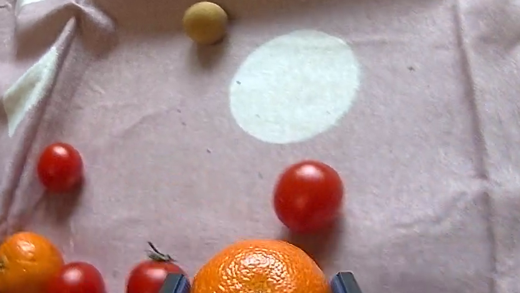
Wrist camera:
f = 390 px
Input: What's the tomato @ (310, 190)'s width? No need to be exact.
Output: about 3 cm
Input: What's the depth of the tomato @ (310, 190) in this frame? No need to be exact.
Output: about 14 cm
